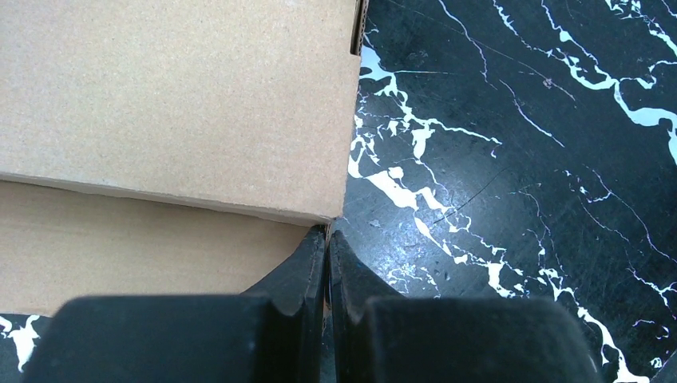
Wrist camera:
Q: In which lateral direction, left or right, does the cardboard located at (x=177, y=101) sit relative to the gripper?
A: Left
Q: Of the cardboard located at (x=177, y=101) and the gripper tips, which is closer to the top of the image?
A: The cardboard located at (x=177, y=101)
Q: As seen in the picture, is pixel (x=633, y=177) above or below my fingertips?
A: Above
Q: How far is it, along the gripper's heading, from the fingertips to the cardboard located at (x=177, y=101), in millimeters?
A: 19 mm
